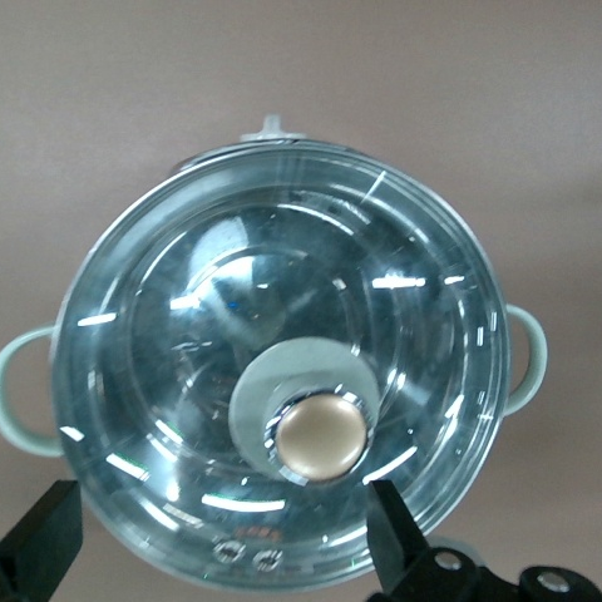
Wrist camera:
[request] 1.8 centimetres of clearance, enough for the knob at x=320, y=437? Reply YES or NO.
[reply] NO
